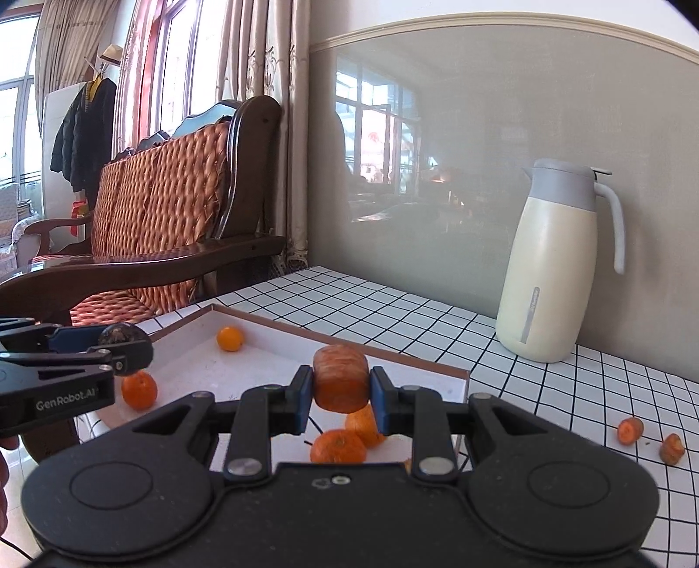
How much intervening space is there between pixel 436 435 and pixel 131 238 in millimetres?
1249

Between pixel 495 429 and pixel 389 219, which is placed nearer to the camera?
pixel 495 429

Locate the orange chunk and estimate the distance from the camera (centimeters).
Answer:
(341, 379), 13.1 centimeters

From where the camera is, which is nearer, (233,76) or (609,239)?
(609,239)

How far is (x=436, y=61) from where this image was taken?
485mm

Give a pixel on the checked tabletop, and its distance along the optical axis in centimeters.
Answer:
(393,315), 52.6 centimeters

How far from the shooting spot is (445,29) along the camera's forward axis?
44.5 centimetres

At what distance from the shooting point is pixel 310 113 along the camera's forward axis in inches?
27.56

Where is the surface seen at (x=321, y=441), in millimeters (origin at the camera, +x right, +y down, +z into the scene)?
(-15, 109, 231)

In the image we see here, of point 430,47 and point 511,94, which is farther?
point 430,47

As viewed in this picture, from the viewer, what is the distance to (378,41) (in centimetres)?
53.9

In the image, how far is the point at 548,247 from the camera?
1.150ft

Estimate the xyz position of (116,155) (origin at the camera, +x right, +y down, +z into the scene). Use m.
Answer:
(-1.333, -0.839, 1.455)

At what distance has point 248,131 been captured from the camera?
0.633 meters

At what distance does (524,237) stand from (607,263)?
0.191 m

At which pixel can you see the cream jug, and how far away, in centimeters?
(553, 267), 35.1 centimeters

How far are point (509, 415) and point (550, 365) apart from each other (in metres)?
0.401

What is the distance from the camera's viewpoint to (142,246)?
911 mm

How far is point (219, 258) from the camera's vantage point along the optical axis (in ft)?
2.015

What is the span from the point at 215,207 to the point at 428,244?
1.518 ft
